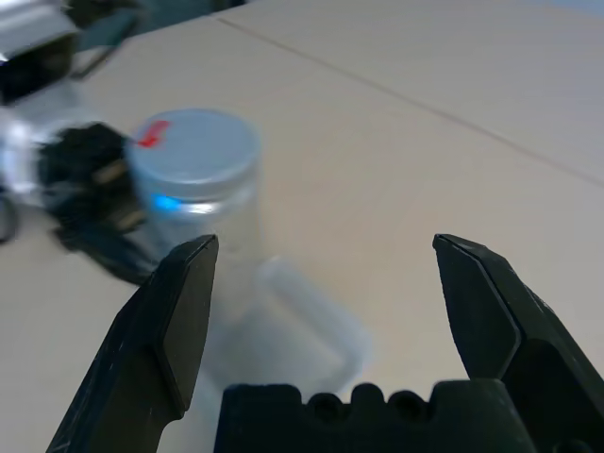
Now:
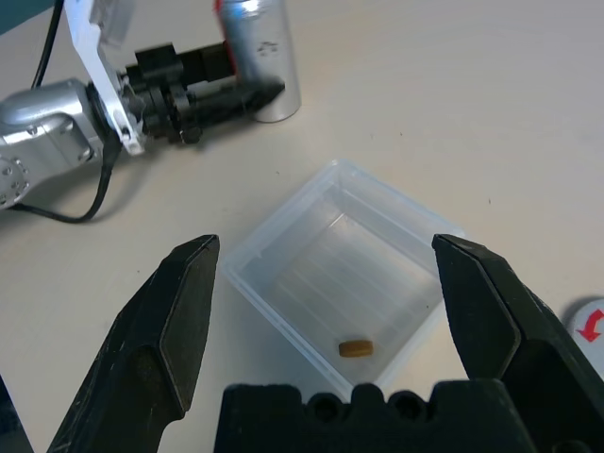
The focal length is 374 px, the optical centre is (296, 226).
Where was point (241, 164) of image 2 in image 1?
hidden
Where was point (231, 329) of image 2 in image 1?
hidden
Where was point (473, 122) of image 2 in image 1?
[405, 240]
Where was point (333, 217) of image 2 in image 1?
[284, 307]
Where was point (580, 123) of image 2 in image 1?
hidden
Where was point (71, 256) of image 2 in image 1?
[35, 313]
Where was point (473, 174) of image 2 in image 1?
[400, 284]
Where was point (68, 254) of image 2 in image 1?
[32, 310]
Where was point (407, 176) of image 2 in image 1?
[348, 279]
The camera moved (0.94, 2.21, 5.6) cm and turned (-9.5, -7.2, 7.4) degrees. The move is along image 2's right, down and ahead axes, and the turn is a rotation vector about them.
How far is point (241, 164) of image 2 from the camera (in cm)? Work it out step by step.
Same point in image 1: hidden, so can't triangulate
Depth ≈ 34.4 cm
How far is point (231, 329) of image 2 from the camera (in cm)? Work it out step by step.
Same point in image 1: hidden, so can't triangulate
Depth ≈ 25.3 cm
